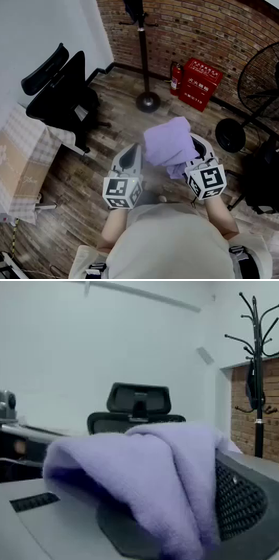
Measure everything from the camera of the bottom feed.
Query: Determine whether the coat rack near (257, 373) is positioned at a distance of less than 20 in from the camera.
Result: No
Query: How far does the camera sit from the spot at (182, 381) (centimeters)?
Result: 149.4 cm
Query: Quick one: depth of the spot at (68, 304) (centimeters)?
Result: 127.2 cm
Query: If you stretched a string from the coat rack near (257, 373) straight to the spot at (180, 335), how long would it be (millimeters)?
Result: 1040 mm
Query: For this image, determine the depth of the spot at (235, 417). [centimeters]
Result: 139.4 cm
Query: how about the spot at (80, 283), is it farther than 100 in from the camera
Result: No
